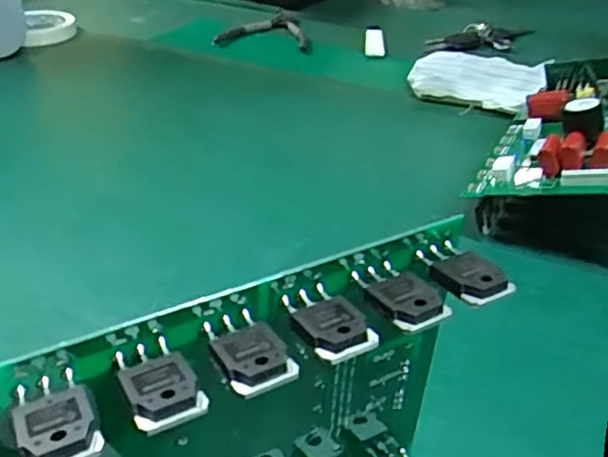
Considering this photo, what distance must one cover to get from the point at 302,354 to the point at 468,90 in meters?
0.47

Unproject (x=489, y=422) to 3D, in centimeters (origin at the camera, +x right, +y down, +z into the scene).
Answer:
(8.6, 9.0, 29.8)

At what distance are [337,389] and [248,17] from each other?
0.73 meters

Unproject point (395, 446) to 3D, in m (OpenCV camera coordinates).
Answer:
(0.038, 0.090, 0.266)

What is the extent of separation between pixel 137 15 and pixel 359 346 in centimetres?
77.7

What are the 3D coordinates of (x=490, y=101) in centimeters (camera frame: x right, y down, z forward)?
(16.9, -11.4, 58.1)

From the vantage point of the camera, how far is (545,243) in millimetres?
432

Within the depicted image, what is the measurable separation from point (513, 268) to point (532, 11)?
0.67 meters

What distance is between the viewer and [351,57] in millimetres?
713

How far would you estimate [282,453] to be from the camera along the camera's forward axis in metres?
0.27

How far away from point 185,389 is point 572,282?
30.4 centimetres

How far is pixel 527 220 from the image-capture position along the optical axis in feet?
1.44

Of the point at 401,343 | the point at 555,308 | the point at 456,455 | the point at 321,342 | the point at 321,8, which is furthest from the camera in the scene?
the point at 321,8

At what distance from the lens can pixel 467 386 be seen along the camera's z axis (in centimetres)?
31.6

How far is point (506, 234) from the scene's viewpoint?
1.416 ft

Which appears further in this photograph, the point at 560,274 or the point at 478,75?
the point at 478,75

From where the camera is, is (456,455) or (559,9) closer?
(456,455)

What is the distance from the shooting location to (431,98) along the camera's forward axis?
61.4 centimetres

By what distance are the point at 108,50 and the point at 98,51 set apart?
0.01 meters

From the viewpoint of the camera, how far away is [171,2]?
930mm

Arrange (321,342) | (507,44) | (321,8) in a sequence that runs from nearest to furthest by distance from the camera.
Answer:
1. (321,342)
2. (507,44)
3. (321,8)

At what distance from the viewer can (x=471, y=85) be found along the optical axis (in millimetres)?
611
